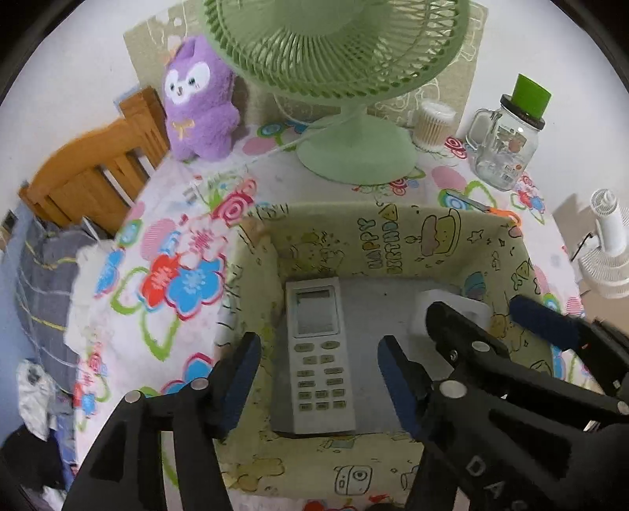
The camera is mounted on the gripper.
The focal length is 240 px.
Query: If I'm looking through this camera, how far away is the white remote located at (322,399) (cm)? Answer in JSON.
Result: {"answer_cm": 15.4}
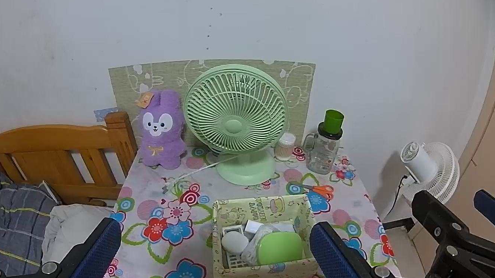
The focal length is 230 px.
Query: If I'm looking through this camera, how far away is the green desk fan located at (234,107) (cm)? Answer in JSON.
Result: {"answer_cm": 41.7}
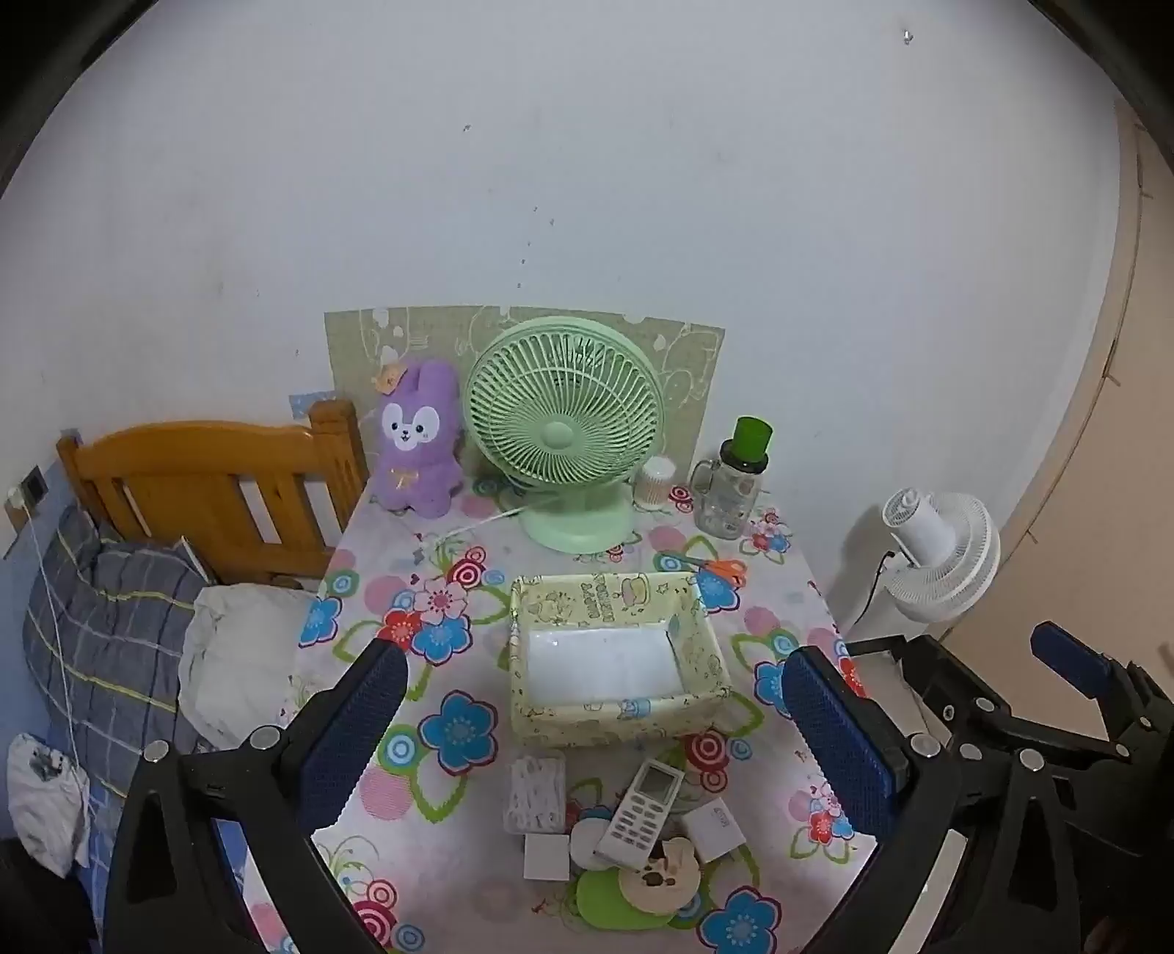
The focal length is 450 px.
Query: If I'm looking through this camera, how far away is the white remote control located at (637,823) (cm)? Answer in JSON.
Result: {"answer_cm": 32.5}
